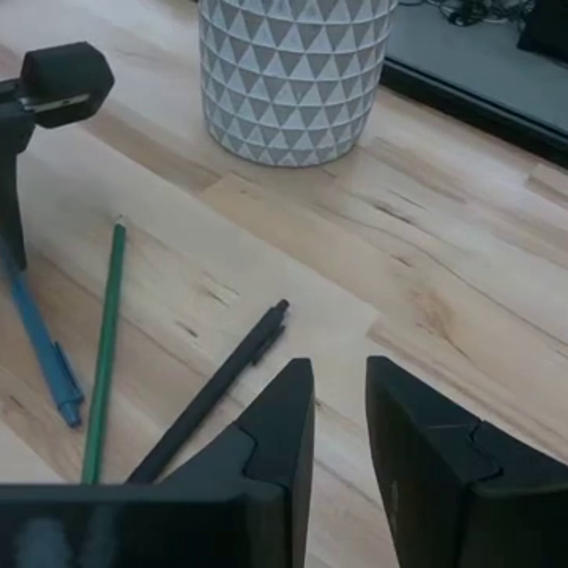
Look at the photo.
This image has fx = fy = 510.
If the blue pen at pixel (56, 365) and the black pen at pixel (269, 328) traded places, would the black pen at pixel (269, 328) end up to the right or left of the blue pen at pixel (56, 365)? left
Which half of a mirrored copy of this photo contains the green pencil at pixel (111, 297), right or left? right
